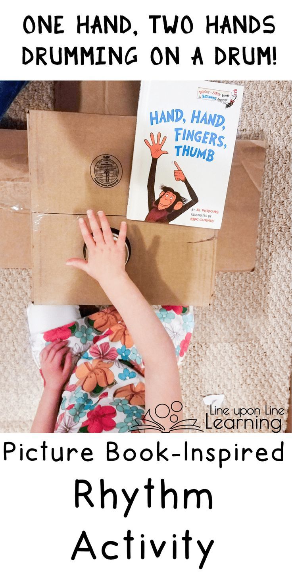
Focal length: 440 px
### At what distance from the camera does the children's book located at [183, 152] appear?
27.9 in

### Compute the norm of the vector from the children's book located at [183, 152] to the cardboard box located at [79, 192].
7.1 in

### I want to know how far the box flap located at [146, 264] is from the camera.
29.6 in

